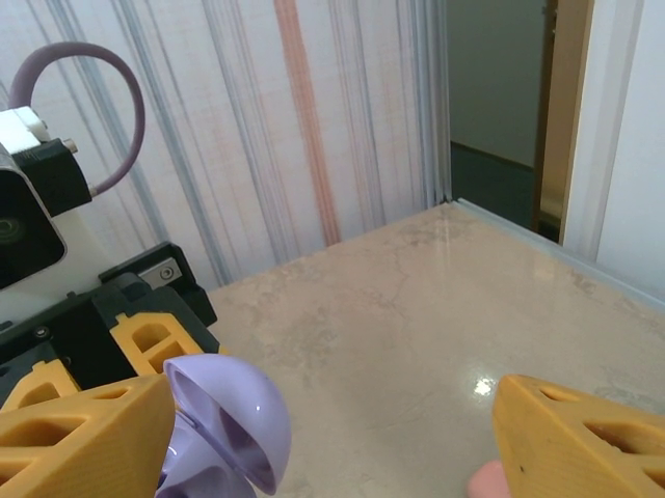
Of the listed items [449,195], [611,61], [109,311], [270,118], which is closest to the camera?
[109,311]

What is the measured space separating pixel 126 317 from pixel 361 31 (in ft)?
2.22

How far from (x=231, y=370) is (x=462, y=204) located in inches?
30.26

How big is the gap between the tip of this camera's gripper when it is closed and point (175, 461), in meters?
0.04

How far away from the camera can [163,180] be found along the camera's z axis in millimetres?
662

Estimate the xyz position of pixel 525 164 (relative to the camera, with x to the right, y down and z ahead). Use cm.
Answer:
(131.7, -55.4, 274.8)

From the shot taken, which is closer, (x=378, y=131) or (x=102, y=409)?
(x=102, y=409)

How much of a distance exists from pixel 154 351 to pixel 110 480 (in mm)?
66

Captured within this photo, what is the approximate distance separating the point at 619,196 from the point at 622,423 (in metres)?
0.65

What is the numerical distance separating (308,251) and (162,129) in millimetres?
346

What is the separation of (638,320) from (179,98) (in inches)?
27.10

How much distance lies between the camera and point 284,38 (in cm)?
64.6

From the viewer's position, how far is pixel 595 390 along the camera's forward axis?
41.1 centimetres

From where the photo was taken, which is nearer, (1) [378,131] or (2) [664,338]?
(2) [664,338]

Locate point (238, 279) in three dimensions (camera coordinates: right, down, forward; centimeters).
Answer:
(-17.6, 6.4, 78.6)

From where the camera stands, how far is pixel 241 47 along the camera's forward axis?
62.8 cm

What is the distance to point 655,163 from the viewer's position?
0.53 m

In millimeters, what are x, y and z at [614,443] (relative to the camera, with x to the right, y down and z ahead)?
(50, 35, 71)

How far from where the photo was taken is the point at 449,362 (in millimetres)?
476

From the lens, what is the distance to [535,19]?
2.28 metres

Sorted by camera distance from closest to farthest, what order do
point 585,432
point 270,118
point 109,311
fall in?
point 585,432 < point 109,311 < point 270,118

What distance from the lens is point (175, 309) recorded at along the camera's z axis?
146 millimetres

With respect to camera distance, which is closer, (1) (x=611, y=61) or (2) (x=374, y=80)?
(1) (x=611, y=61)

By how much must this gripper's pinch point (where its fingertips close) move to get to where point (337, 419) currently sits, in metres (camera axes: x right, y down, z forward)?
(0.007, 0.152, 0.343)

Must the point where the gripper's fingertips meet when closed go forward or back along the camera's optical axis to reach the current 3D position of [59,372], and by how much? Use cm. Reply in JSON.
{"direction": "forward", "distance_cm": 3.2}

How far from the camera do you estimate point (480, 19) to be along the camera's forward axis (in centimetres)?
262.9

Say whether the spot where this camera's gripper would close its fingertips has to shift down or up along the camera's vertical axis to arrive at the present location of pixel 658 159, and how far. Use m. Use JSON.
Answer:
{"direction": "up", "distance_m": 0.147}
